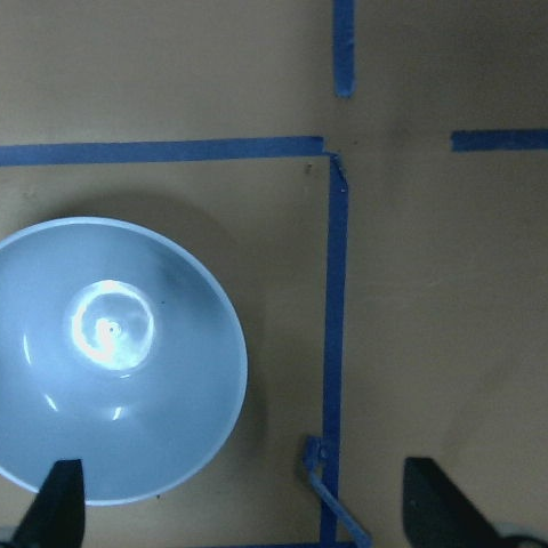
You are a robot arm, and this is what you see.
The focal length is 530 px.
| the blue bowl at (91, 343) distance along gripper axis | 12.6 centimetres |
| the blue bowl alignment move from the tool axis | 7.3 centimetres left, then 0.8 centimetres up |
